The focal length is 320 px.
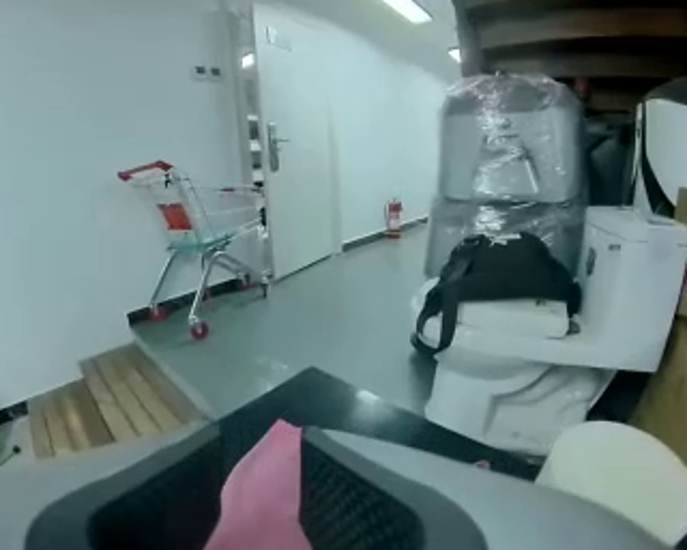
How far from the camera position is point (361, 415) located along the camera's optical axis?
1.003ft

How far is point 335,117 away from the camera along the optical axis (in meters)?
2.709

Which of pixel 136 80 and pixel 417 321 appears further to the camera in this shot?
pixel 136 80

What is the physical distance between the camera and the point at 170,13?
142.8 cm

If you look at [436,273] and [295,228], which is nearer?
[436,273]

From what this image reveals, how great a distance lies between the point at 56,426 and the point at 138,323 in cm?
75.6

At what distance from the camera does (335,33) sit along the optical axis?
2.555 m

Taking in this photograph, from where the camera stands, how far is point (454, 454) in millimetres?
261

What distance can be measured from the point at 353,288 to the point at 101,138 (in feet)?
5.923

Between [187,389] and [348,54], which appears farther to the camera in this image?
[348,54]

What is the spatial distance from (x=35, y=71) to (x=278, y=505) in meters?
1.975

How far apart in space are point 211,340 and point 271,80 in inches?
69.26

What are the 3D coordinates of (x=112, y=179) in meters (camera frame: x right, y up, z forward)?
(-1.209, 0.523, 1.399)

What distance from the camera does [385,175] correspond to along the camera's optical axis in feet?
11.514

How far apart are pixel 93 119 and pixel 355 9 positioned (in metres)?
2.755

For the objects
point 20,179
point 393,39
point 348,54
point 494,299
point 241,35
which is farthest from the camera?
point 393,39

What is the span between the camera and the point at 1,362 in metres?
1.025

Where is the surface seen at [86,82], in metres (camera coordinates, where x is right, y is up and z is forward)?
(-1.270, 1.020, 1.176)

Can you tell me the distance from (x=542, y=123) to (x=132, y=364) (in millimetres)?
2054

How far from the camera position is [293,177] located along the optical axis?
2338 mm

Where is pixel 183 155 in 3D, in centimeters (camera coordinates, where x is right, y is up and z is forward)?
(-93.5, 72.8, 170.6)

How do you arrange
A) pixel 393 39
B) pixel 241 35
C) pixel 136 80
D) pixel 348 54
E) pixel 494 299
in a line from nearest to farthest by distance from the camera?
pixel 494 299, pixel 136 80, pixel 241 35, pixel 348 54, pixel 393 39

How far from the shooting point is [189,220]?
1.454 m
